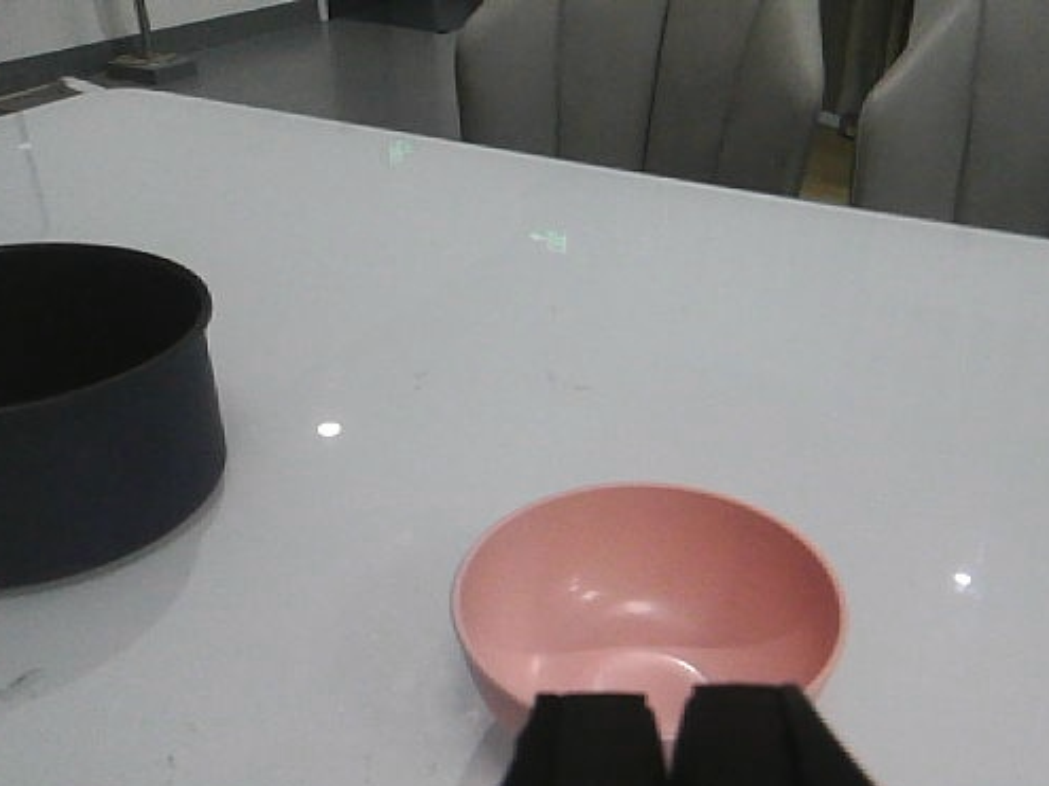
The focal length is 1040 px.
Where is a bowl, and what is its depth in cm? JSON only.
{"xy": [658, 592], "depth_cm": 41.7}
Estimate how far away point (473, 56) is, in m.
1.309
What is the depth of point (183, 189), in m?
0.825
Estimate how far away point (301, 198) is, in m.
0.825
